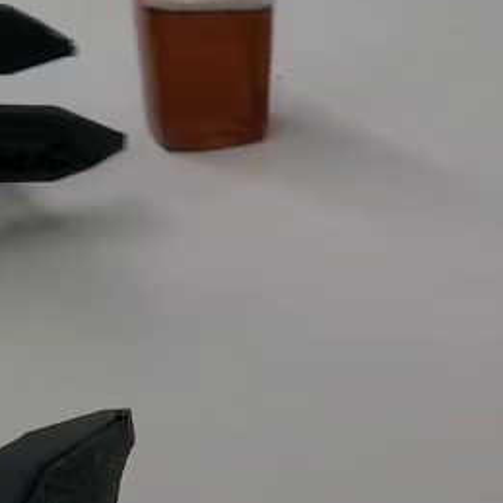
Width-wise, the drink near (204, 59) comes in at six centimetres.
